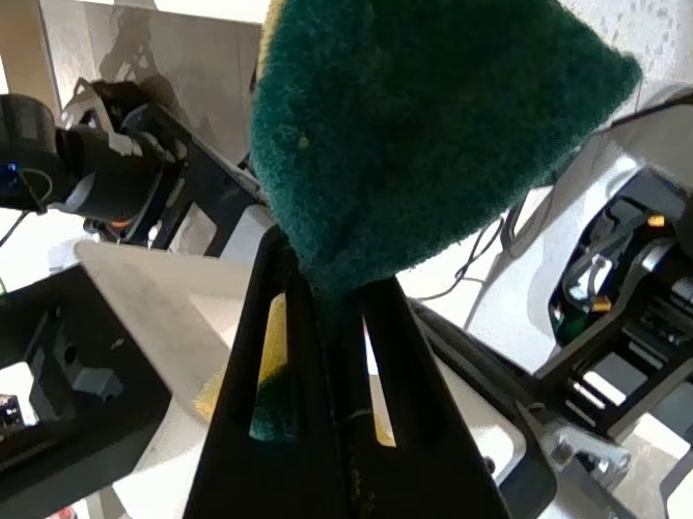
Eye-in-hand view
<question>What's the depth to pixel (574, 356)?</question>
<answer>Its depth is about 93.8cm.</answer>
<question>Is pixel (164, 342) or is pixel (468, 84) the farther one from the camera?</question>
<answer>The more distant is pixel (164, 342).</answer>
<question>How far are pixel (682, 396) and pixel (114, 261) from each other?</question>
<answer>About 97.3cm.</answer>
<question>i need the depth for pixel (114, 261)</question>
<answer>About 31.7cm.</answer>
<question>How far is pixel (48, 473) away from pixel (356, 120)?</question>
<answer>Around 18.8cm.</answer>
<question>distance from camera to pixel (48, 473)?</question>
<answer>Depth: 22.3cm.</answer>
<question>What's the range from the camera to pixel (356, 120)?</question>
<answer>It's 10.4cm away.</answer>
